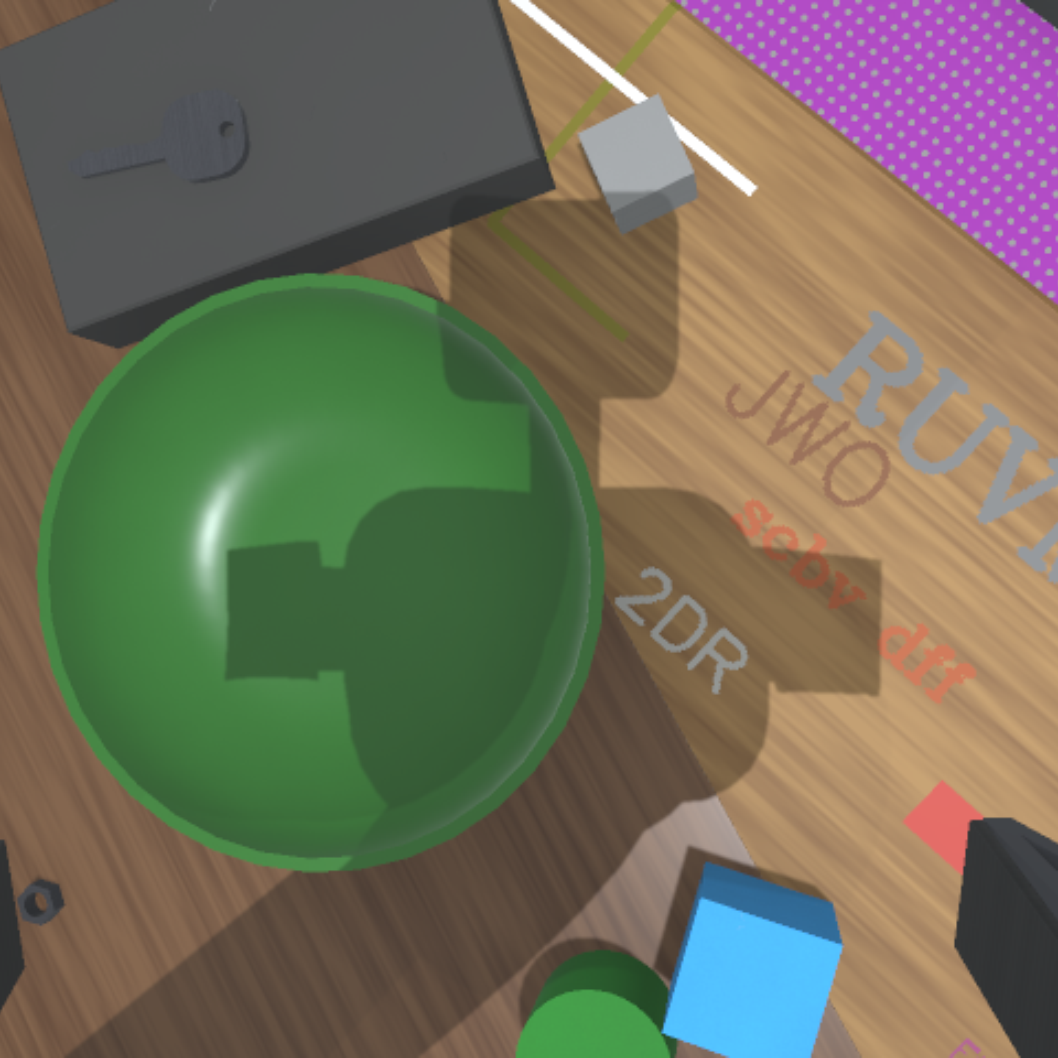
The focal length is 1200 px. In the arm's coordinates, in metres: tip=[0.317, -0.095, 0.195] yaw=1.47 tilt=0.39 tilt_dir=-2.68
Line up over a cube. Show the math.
Cube: at (752, 968)
Spot straight below the gripper: (642, 691)
Offset right in the picture ≈ 0.025 m
Offset up in the picture ≈ -0.055 m
Picture right, in the arm's axes = (cos(yaw), sin(yaw)) = (cos(1.47), sin(1.47)) = (0.101, 0.995)
Picture up, in the arm's axes = (-sin(yaw), cos(yaw)) = (-0.995, 0.101)
Move = offset right · picture right + offset up · picture up = 0.025 · (0.101, 0.995) + (-0.055) · (-0.995, 0.101) = (0.057, 0.019) m
Target = tip + move = (0.317, -0.095) + (0.057, 0.019) = (0.374, -0.076) m
Length of the move = √(0.057² + 0.019²) = 0.060 m
Lined up before moving (within 0.02 m)? 0.060 ≥ 0.02, so no
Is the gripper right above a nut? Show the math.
Nut: at (51, 902)
Spot straight below the gripper: (642, 691)
Offset right in the picture ≈ -0.153 m
Offset up in the picture ≈ -0.056 m
Picture right, in the arm's axes = (cos(yaw), sin(yaw)) = (cos(1.47), sin(1.47)) = (0.101, 0.995)
Picture up, in the arm's axes = (-sin(yaw), cos(yaw)) = (-0.995, 0.101)
Move = offset right · picture right + offset up · picture up = -0.153 · (0.101, 0.995) + (-0.056) · (-0.995, 0.101) = (0.040, -0.158) m
Target = tip + move = (0.317, -0.095) + (0.040, -0.158) = (0.357, -0.253) m
Length of the move = √(0.040² + (-0.158)²) = 0.163 m
Lined up (within 0.02 m)? 0.163 ≥ 0.02, so no
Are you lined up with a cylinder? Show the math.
Cylinder: at (598, 1010)
Spot straight below the gripper: (642, 691)
Offset right in the picture ≈ -0.008 m
Offset up in the picture ≈ -0.067 m
Picture right, in the arm's axes = (cos(yaw), sin(yaw)) = (cos(1.47), sin(1.47)) = (0.101, 0.995)
Picture up, in the arm's axes = (-sin(yaw), cos(yaw)) = (-0.995, 0.101)
Move = offset right · picture right + offset up · picture up = -0.008 · (0.101, 0.995) + (-0.067) · (-0.995, 0.101) = (0.066, -0.015) m
Target = tip + move = (0.317, -0.095) + (0.066, -0.015) = (0.383, -0.110) m
Length of the move = √(0.066² + (-0.015)²) = 0.068 m
Lined up (within 0.02 m)? 0.068 ≥ 0.02, so no
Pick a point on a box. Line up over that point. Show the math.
Box: at (322, 126)
Spot straight below the gripper: (642, 691)
Offset right in the picture ≈ -0.070 m
Offset up in the picture ≈ 0.133 m
Picture right, in the arm's axes = (cos(yaw), sin(yaw)) = (cos(1.47), sin(1.47)) = (0.101, 0.995)
Picture up, in the arm's axes = (-sin(yaw), cos(yaw)) = (-0.995, 0.101)
Move = offset right · picture right + offset up · picture up = -0.070 · (0.101, 0.995) + 0.133 · (-0.995, 0.101) = (-0.139, -0.056) m
Target = tip + move = (0.317, -0.095) + (-0.139, -0.056) = (0.178, -0.151) m
Length of the move = √((-0.139)² + (-0.056)²) = 0.150 m
Lined up before moving (within 0.02 m)? 0.150 ≥ 0.02, so no
